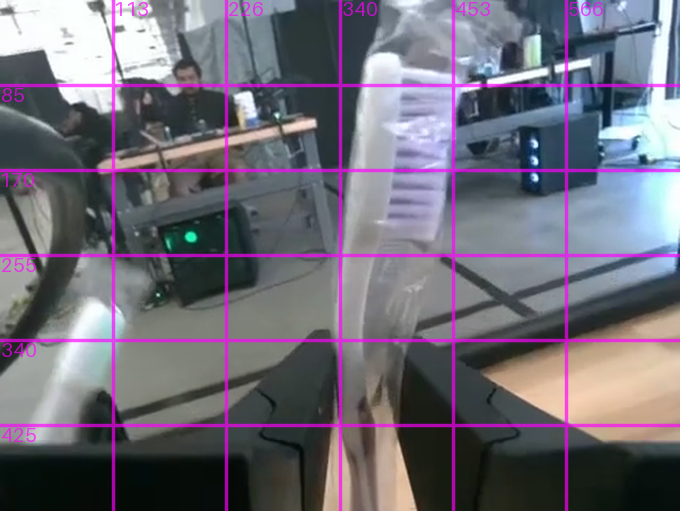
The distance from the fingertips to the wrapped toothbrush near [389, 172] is 44 mm.
